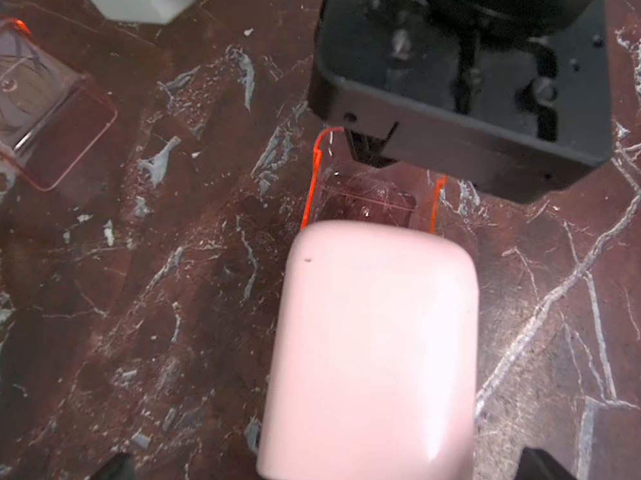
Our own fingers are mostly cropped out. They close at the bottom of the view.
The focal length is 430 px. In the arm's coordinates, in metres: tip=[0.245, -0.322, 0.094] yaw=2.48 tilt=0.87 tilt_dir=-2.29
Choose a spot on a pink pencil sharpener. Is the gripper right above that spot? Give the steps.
Pink pencil sharpener: pixel (372, 360)
Where the gripper would land: (327, 464)
Offset right in the picture ≈ 0.011 m
Offset up in the picture ≈ 0.021 m
Picture right, in the arm's axes = (cos(yaw), sin(yaw)) = (cos(2.48), sin(2.48)) = (-0.789, 0.614)
Picture up, in the arm's axes = (-sin(yaw), cos(yaw)) = (-0.614, -0.789)
Move = offset right * picture right + offset up * picture up = 0.011 * (-0.789, 0.614) + 0.021 * (-0.614, -0.789) = (-0.022, -0.010) m
Target = tip + move = (0.245, -0.322) + (-0.022, -0.010) = (0.223, -0.332) m
Length of the move = sqrt((-0.022)^2 + (-0.010)^2) = 0.024 m
Lined up (within 0.02 m)? 0.024 >= 0.02, so no
